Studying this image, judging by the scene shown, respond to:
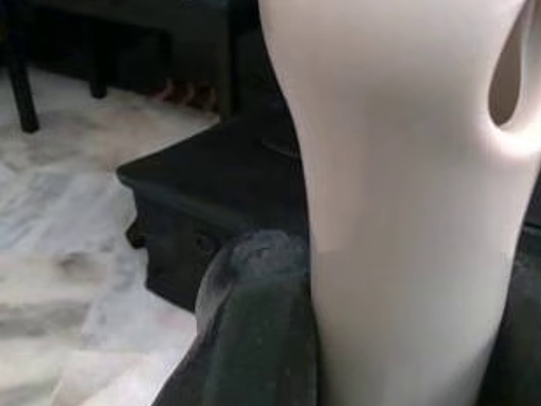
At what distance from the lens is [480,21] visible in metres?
0.057

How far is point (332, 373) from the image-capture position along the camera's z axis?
3.00 inches

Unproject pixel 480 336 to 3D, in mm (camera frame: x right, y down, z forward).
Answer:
(21, 14, 71)

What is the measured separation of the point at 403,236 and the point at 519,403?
2.0 cm

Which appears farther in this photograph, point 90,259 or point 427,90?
point 90,259

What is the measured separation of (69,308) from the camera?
133.4 centimetres

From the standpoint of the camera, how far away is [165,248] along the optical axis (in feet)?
4.154

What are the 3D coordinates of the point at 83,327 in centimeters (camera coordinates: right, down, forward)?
(-32.5, 22.0, 129.0)

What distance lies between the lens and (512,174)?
0.062m

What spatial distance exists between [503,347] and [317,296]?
0.020 m

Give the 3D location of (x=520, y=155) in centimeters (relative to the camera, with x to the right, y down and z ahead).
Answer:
(2.2, -0.4, 6.2)

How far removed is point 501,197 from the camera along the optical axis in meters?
0.063

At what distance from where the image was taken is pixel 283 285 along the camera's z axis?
0.252ft

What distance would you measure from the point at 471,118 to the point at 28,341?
130.2cm

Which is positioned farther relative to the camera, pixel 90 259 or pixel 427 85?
pixel 90 259

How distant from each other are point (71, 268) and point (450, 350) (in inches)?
56.41

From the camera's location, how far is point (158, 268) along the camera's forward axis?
1307mm

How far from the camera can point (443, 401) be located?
0.074 metres

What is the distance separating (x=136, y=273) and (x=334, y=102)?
1.390 metres

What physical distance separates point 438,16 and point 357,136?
0.012 m
